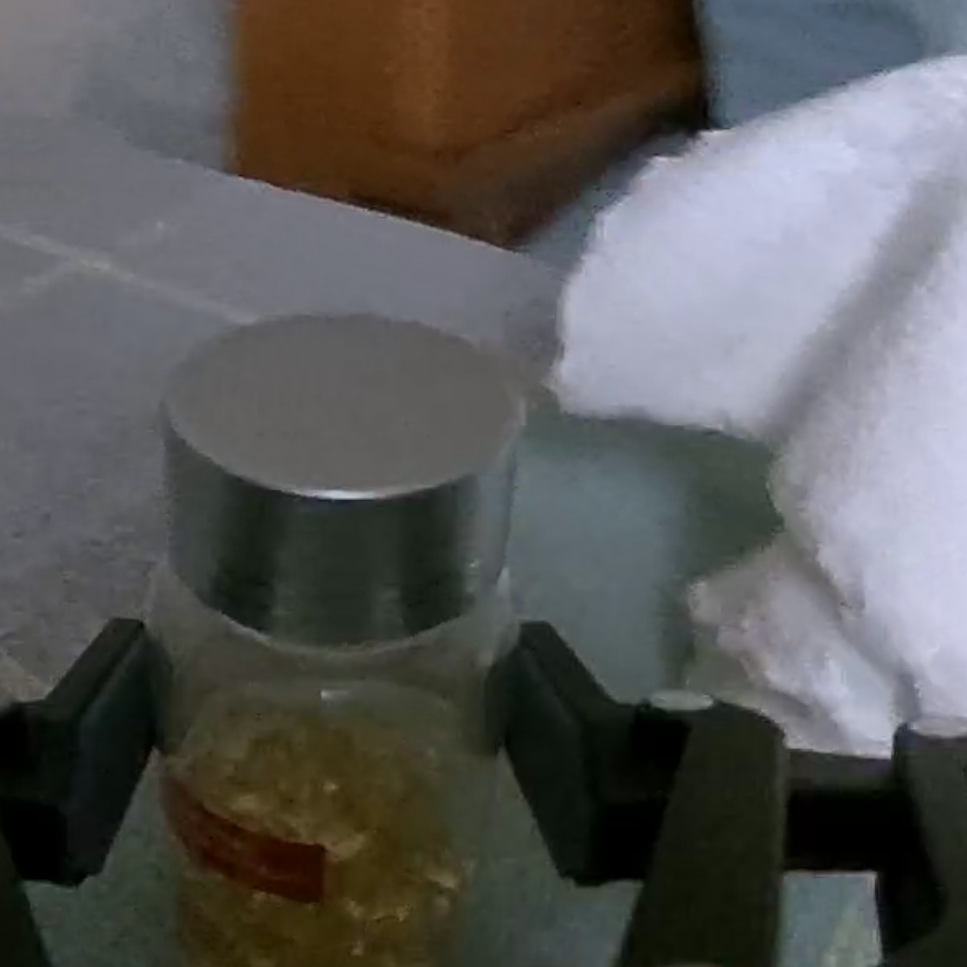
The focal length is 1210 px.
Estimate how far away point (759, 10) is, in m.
0.69
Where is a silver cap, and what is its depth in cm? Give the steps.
Location: (343, 460)
Opposite edges: (167, 481), (511, 481)
Span in pixels = 511 - 167 = 344 px
Real span ≈ 3.4 cm
Distance from the camera = focal length × real span / span in pixels = 1210 × 3.4 / 344 = 12.0 cm
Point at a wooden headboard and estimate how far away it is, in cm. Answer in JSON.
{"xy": [460, 15], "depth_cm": 52.3}
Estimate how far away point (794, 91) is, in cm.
70.8
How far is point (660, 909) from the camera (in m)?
0.07
